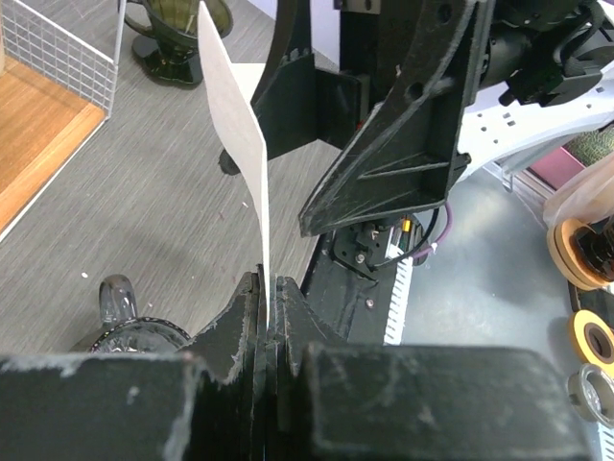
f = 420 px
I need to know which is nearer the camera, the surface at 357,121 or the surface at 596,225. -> the surface at 357,121
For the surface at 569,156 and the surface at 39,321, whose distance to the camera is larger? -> the surface at 569,156
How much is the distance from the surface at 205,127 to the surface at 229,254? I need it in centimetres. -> 16.8 cm
